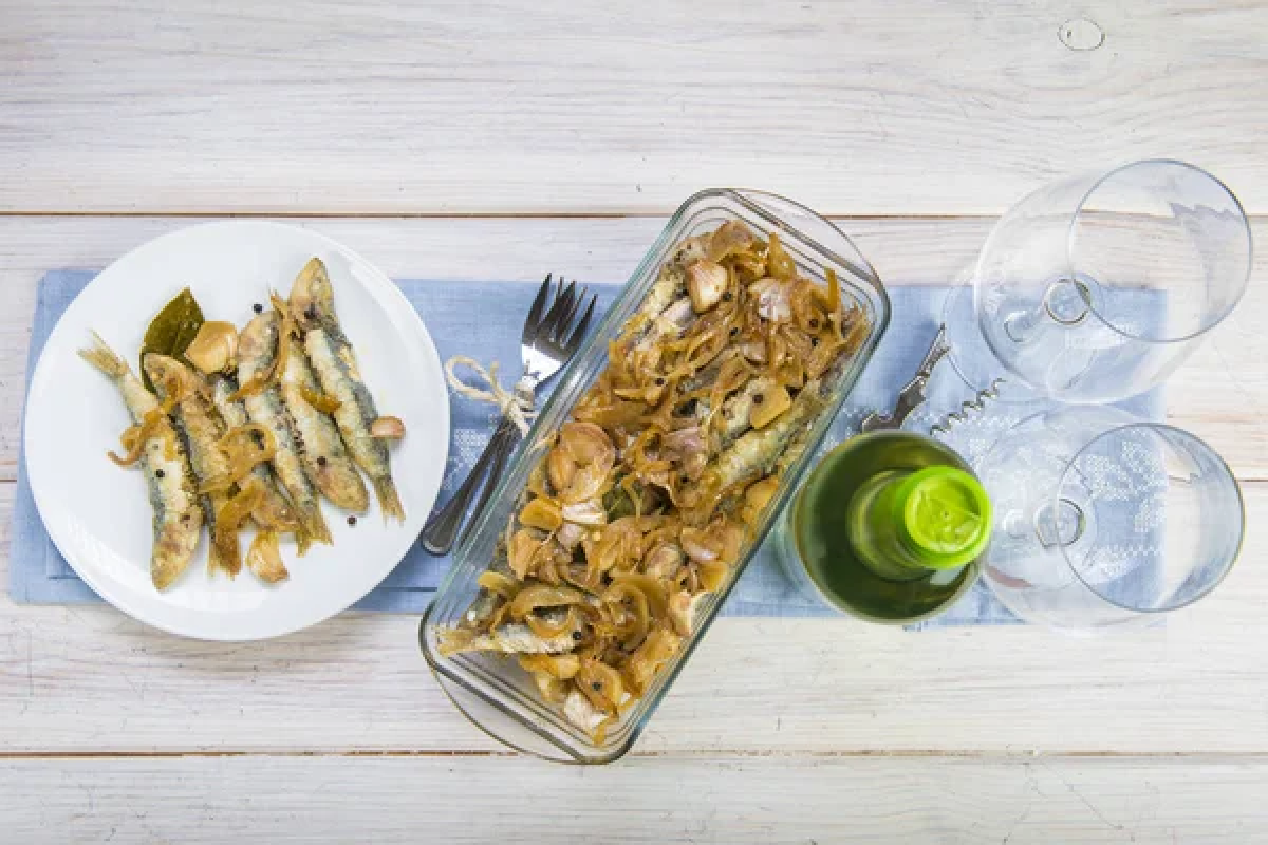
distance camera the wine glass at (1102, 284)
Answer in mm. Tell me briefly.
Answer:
About 761mm from the camera.
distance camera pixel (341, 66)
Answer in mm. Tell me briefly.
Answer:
About 825mm from the camera.
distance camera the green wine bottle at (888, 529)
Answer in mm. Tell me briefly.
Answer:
About 669mm from the camera.
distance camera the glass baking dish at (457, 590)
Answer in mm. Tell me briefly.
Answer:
About 726mm from the camera.
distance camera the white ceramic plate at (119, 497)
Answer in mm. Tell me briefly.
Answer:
About 774mm from the camera.
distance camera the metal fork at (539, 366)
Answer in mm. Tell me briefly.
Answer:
About 785mm from the camera.
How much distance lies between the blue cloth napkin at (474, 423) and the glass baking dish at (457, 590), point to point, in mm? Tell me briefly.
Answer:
Around 99mm.
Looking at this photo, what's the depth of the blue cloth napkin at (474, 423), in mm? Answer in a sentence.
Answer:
The blue cloth napkin at (474, 423) sits about 795mm away.
